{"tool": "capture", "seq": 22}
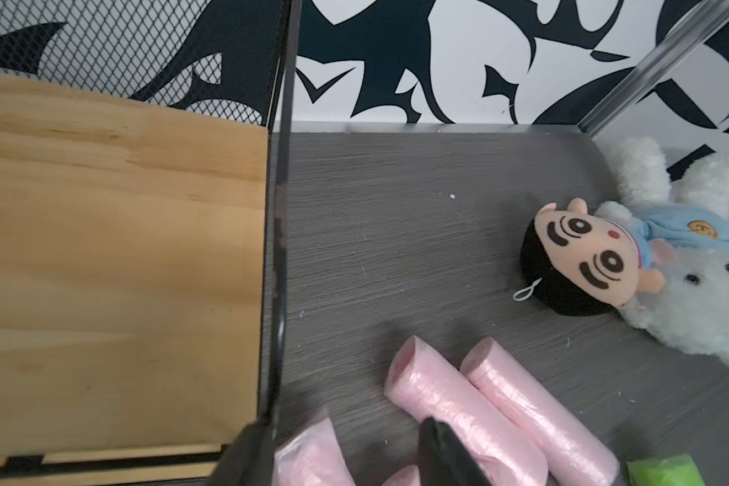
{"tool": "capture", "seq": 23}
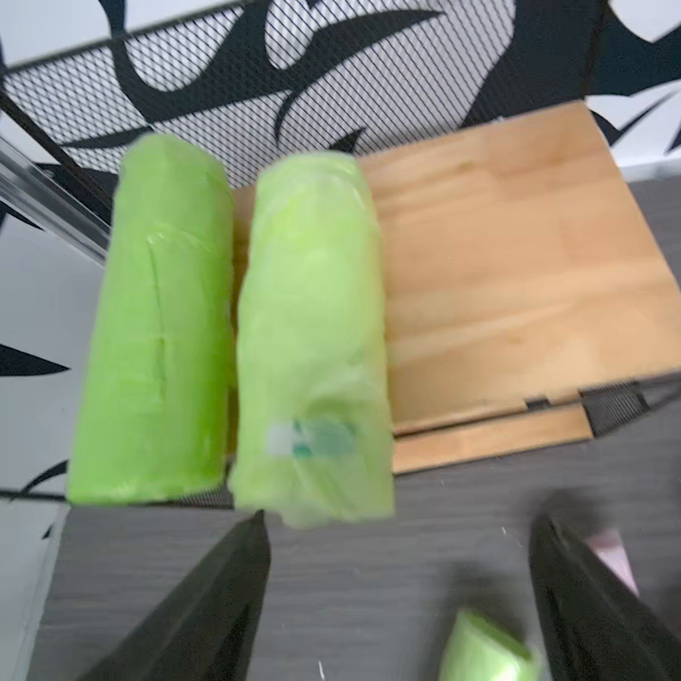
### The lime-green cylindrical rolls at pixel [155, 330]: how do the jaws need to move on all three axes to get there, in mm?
left 91 millimeters, then up 21 millimeters, then forward 68 millimeters

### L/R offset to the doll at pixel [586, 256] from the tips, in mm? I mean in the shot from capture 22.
right 255 millimeters

